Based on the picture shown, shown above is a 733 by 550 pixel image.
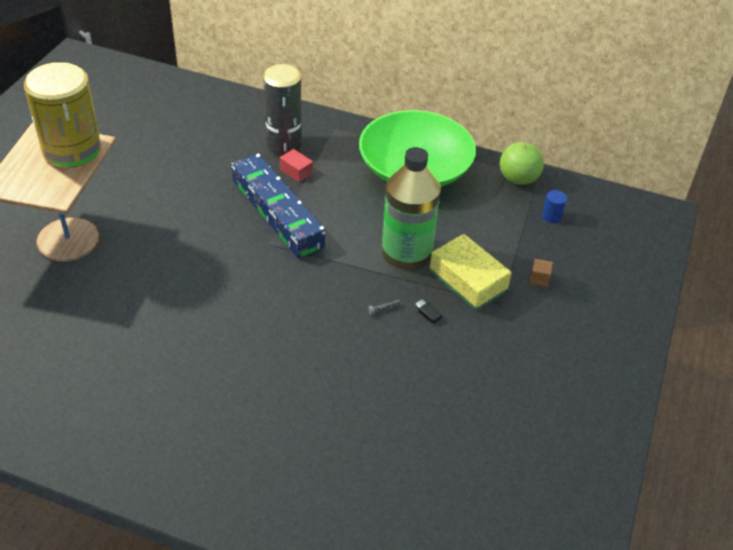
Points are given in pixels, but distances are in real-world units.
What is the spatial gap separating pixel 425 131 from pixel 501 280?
1.110 ft

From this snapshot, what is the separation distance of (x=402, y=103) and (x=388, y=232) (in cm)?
73.2

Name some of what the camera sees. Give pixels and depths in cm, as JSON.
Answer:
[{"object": "cylinder", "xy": [554, 206], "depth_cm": 132.4}, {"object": "bottle", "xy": [410, 212], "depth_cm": 119.4}, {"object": "can", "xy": [283, 109], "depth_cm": 135.8}, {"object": "box", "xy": [278, 205], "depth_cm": 129.5}]

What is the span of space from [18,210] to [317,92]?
808 millimetres

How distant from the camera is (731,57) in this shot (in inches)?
62.78

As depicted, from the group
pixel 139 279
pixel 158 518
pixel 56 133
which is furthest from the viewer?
pixel 139 279

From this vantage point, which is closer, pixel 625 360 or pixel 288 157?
pixel 625 360

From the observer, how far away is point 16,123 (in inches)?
57.36

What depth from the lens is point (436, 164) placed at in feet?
4.658

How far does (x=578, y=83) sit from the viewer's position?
1732mm

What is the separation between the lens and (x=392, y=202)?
47.19 inches

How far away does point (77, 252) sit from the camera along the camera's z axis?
1.257 meters

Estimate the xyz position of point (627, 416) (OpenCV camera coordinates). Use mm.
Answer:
(308, 167, 1116)

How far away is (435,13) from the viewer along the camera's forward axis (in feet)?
5.716

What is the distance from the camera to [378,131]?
1.431 metres

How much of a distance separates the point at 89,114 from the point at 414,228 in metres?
0.426

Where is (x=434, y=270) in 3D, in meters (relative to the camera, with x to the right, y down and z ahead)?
(0.091, -0.005, 1.257)
